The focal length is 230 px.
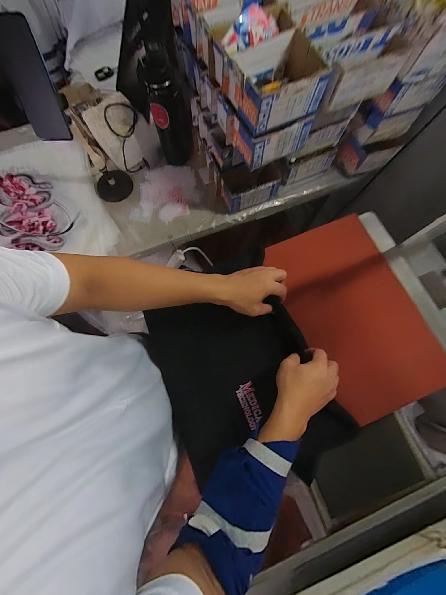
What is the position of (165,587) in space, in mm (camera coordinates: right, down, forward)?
(-54, 276, 216)

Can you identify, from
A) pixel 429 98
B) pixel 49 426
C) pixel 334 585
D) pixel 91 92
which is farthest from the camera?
pixel 91 92

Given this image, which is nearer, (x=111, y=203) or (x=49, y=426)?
(x=49, y=426)

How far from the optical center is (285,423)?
325 millimetres

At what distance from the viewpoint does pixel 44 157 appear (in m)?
0.803

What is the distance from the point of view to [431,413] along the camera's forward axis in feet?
2.869

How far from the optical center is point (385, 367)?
436 mm

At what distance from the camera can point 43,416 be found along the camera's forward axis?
0.188m

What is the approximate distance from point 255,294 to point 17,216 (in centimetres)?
80.9

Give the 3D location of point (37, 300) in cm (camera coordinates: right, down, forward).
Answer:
(-21.6, 0.4, 26.5)

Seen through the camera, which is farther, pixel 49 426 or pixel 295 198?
pixel 295 198

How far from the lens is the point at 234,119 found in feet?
1.645

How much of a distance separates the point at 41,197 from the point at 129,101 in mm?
407

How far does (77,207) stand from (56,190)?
9.7cm

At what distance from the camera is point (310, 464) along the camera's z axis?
0.464 meters

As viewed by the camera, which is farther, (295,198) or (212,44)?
(295,198)

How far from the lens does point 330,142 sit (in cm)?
64.5

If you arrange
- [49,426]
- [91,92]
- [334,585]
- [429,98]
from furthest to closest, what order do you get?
1. [91,92]
2. [429,98]
3. [334,585]
4. [49,426]

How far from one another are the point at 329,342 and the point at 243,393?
214mm

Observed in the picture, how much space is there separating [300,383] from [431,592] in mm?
279

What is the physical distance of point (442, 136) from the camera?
0.596m

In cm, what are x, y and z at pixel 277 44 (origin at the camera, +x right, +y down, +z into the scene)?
(11.0, -51.2, 46.0)

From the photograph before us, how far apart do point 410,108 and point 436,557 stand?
0.887 meters
